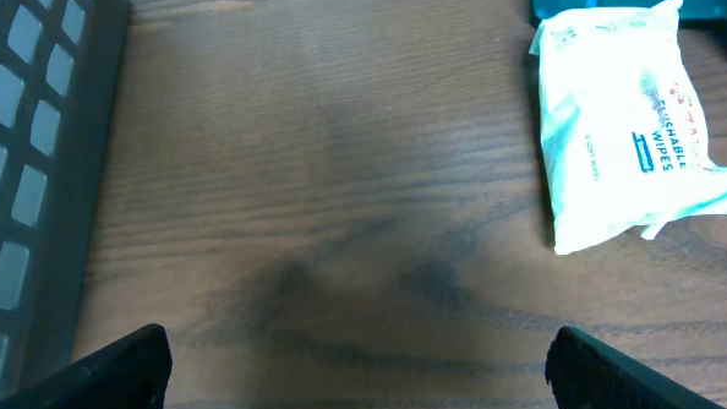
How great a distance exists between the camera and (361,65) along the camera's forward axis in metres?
0.242

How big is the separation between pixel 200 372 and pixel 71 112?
0.499 feet

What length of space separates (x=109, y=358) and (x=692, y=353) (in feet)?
0.671

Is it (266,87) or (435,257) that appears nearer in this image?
(435,257)

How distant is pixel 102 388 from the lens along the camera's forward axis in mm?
73

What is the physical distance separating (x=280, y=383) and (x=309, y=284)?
0.046 m

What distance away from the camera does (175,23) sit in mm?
279

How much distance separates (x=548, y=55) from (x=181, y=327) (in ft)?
0.751

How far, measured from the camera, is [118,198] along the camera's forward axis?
22.7cm

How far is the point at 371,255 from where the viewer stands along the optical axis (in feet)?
0.639

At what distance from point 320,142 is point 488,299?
0.121m

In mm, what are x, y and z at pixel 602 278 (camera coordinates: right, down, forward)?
(106, 33, 178)

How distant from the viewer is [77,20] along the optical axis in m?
0.220

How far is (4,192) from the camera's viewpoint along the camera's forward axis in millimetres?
160

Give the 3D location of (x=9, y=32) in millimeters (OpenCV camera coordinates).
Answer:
(-156, -76, 170)

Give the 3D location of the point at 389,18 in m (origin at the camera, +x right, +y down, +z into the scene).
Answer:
(0.017, -0.118, 0.254)

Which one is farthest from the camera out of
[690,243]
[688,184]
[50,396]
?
[690,243]

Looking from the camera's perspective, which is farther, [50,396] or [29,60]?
[29,60]

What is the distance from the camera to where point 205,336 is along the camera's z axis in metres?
0.190

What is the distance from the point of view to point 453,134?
0.707 ft

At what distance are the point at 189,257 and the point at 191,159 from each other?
60mm

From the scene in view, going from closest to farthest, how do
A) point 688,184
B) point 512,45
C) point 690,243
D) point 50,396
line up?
point 50,396 < point 688,184 < point 690,243 < point 512,45

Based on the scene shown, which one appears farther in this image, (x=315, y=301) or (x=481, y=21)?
(x=481, y=21)
